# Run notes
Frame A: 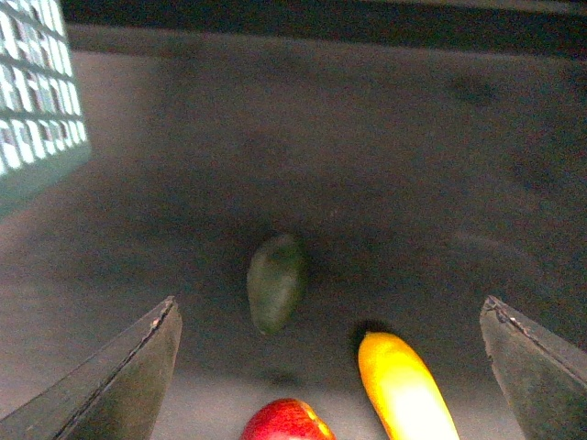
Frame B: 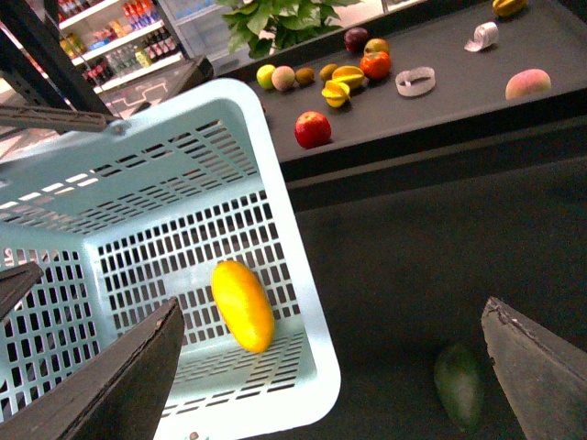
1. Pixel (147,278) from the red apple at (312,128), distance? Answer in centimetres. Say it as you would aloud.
fifty-six centimetres
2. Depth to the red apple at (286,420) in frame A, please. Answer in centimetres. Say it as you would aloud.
twenty-seven centimetres
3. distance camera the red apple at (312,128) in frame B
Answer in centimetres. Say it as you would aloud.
ninety-two centimetres
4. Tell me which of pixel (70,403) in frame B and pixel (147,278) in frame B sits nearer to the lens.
pixel (70,403) in frame B
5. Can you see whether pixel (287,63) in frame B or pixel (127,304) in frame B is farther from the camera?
pixel (287,63) in frame B
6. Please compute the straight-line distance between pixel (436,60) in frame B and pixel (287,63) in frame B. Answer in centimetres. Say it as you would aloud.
fifty-nine centimetres
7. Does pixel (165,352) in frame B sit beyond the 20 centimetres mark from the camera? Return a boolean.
false
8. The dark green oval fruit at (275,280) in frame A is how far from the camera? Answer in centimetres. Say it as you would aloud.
thirty-three centimetres
